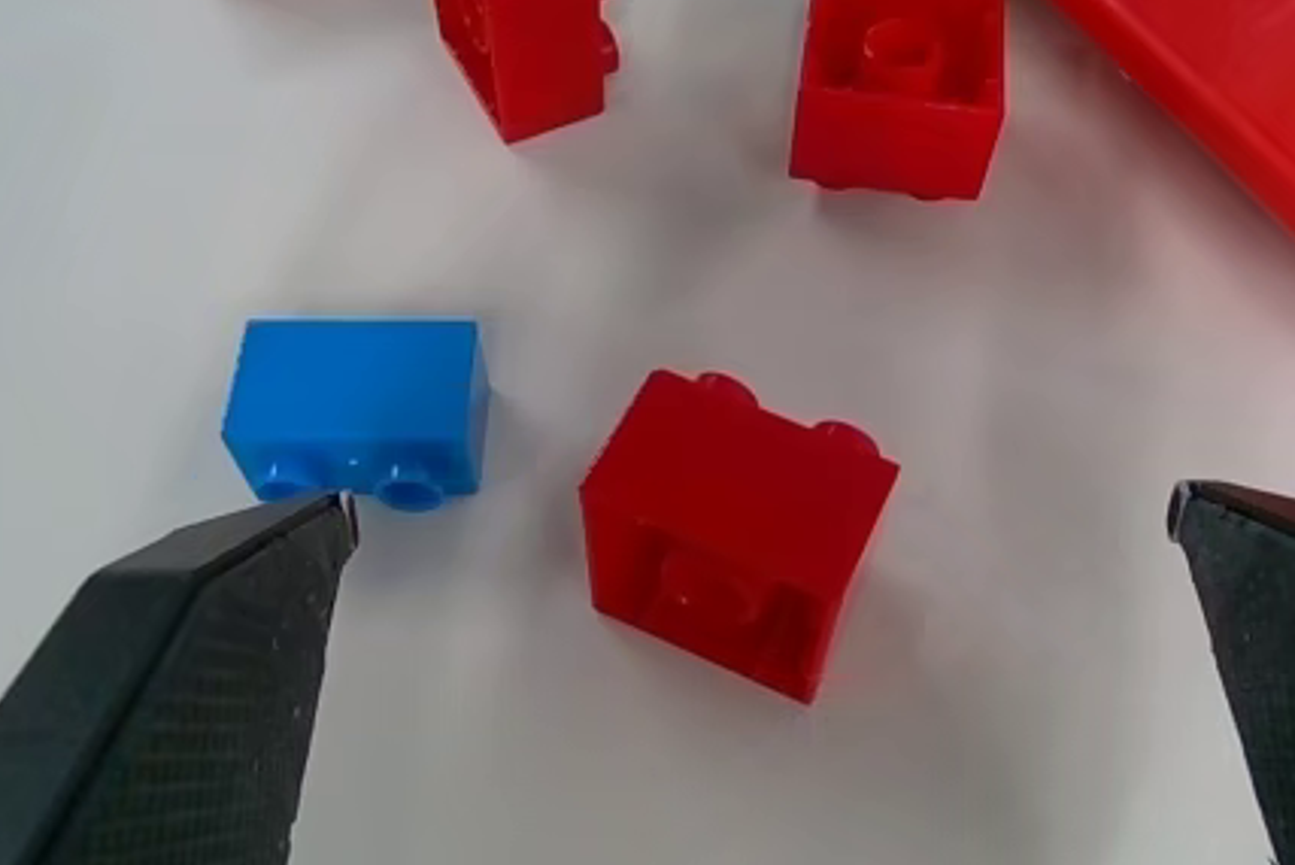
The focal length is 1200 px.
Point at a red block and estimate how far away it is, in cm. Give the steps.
Pixel: (726, 514)
Opposite edges: (591, 472), (854, 574)
Size in the image = sqrt((854 - 591)^2 + (574 - 472)^2) = 282 px
Physical size: about 3.2 cm
Depth = focal length * physical size / size in the image = 1200 * 3.2 / 282 = 13.6 cm
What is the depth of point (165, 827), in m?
0.067
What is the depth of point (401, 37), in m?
0.221
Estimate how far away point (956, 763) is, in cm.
15.2
